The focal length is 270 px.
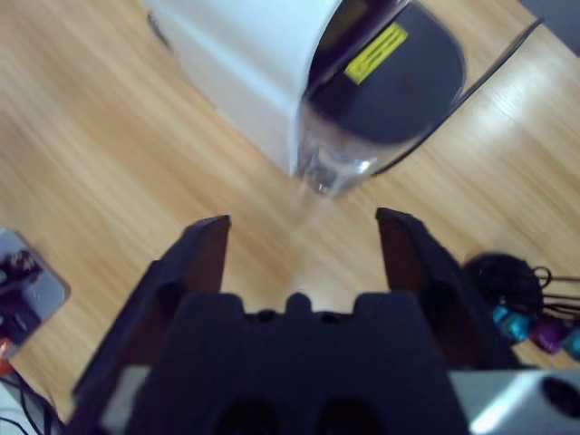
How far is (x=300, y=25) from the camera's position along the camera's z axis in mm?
131

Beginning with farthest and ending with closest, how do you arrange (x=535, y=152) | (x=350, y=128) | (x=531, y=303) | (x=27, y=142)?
1. (x=535, y=152)
2. (x=27, y=142)
3. (x=531, y=303)
4. (x=350, y=128)

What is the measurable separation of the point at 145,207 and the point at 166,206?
2.4cm

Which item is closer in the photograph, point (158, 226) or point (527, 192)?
point (158, 226)

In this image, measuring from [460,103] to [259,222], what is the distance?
296 millimetres

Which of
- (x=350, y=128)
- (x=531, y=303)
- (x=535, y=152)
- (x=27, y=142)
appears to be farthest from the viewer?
(x=535, y=152)

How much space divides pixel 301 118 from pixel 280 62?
4.1 centimetres

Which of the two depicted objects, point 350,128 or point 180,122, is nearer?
point 350,128

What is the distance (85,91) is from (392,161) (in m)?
0.390

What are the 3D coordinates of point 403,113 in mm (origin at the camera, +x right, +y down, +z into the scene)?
(64, -71, 163)

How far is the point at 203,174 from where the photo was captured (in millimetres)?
323

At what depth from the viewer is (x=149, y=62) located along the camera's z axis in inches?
13.17

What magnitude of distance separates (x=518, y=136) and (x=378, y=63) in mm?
299

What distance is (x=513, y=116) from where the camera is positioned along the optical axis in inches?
13.68

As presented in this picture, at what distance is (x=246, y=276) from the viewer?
31.2 cm

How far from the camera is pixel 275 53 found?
5.86 inches

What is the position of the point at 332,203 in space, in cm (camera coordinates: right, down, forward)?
(4.2, -3.2, 32.6)

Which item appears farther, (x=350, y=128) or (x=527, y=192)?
(x=527, y=192)

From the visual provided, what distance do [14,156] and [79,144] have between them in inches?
3.23

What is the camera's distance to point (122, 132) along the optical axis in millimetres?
324

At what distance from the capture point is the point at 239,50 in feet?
0.556

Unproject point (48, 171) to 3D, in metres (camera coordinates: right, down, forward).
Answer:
(-0.297, -0.069, 0.315)

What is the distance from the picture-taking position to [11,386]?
0.285 metres
